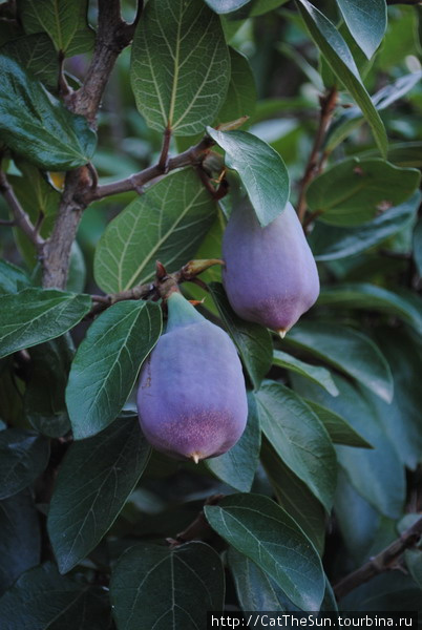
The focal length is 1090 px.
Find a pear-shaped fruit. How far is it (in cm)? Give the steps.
Location: (192, 386)
Opposite edges: (180, 294), (196, 460)
Span in the image = sqrt((196 - 180)**2 + (460 - 294)**2) = 167 px
Actual span ~ 6.0 cm
Distance from the camera = focal length * actual span / span in the image = 1090 * 6.0 / 167 = 39.2 cm
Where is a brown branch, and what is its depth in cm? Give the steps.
Location: (316, 147)
Opposite edges: (300, 222), (333, 87)
Span in the image = sqrt((333 - 300)**2 + (222 - 87)**2) = 139 px
Actual span ~ 7.6 cm
Distance from the camera = focal length * actual span / span in the image = 1090 * 7.6 / 139 = 59.6 cm
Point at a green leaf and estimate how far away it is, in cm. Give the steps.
Location: (95, 489)
Opposite edges: (59, 567), (136, 416)
Span in the image = sqrt((136 - 59)**2 + (567 - 416)**2) = 169 px
Actual span ~ 6.8 cm
Distance from the camera = focal length * actual span / span in the image = 1090 * 6.8 / 169 = 43.9 cm
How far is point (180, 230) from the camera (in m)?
0.48
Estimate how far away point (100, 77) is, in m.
0.46
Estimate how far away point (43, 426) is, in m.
0.46
